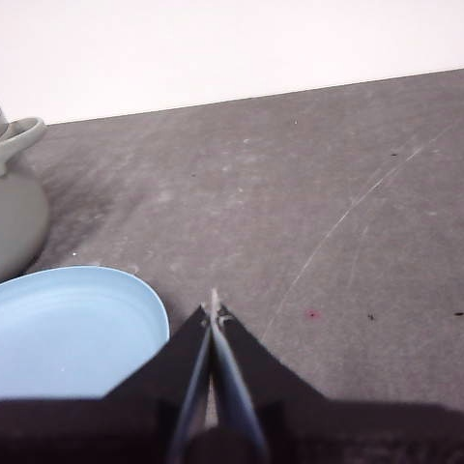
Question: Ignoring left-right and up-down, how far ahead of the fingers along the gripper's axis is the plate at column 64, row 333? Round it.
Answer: Estimated 15 cm.

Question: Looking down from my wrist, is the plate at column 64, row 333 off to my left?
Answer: yes

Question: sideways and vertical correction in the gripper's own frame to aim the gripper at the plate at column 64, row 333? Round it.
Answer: You'd move 11 cm to the left and 11 cm down.

